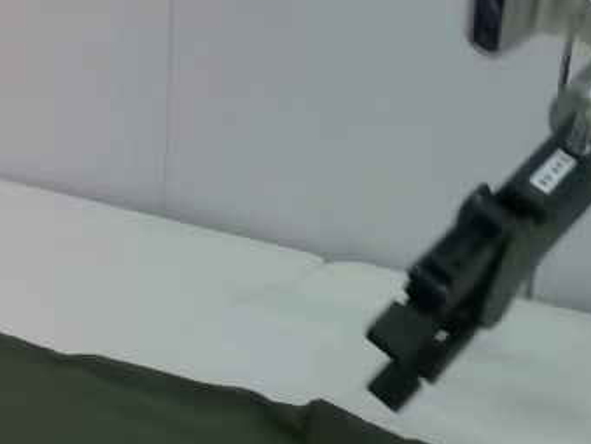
Relative to the camera, the spot at column 126, row 151 sits at a depth of 1024 millimetres.
Seen from the camera, of the spot at column 467, row 268 and the spot at column 2, row 151 the further one is the spot at column 2, row 151.
The camera sees the spot at column 111, row 315 at a depth of 731 millimetres.
The spot at column 389, row 67 appears at a camera distance of 892 millimetres.
